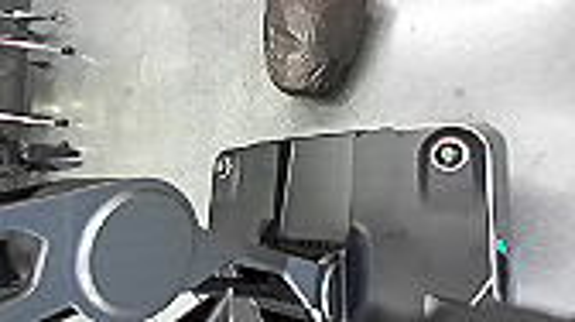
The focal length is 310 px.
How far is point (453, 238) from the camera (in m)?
0.489
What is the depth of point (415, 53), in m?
0.815
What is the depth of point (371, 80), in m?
0.877
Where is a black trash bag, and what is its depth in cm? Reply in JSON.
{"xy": [313, 25], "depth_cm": 76.6}
